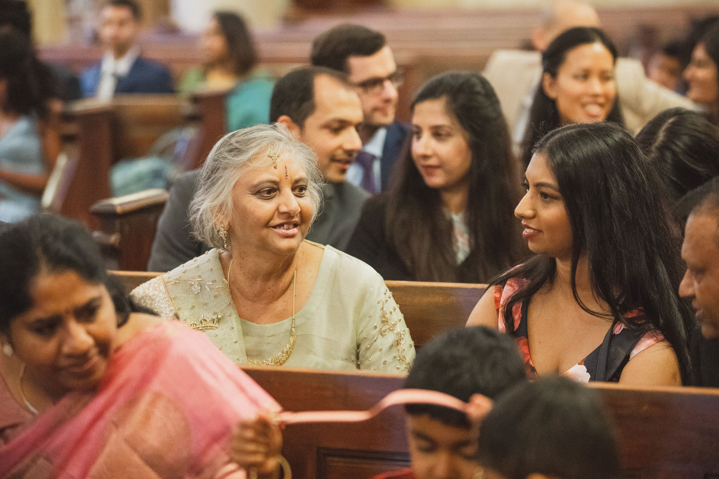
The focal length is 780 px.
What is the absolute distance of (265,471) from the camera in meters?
1.59

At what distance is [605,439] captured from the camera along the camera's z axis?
4.11ft

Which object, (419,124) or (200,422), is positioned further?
(419,124)

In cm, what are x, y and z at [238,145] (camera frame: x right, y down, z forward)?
(-37, -29, 239)

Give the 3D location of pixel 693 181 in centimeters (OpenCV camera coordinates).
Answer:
(123, -21, 285)

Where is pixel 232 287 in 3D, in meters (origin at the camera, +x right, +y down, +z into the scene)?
(-0.40, 0.15, 2.43)

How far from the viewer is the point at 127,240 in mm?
3651

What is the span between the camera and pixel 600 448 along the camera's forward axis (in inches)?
49.2

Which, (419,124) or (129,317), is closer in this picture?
(129,317)

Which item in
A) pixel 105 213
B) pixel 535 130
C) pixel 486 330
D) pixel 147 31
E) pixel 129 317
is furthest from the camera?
pixel 147 31

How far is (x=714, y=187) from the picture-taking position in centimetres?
193

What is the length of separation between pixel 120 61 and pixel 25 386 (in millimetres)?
5692

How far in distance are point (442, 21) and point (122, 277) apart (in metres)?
7.15

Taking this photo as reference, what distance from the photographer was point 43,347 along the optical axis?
161 cm

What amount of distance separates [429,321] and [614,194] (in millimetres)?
815

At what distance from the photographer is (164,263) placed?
3124 mm

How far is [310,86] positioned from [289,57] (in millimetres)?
4154

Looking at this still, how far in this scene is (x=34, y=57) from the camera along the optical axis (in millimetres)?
5392

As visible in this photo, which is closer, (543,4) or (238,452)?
(238,452)

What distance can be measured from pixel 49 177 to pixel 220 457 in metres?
4.30

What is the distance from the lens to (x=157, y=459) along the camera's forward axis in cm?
166

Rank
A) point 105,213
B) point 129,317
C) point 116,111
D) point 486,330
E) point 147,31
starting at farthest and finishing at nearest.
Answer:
1. point 147,31
2. point 116,111
3. point 105,213
4. point 129,317
5. point 486,330

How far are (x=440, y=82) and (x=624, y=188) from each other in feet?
4.32
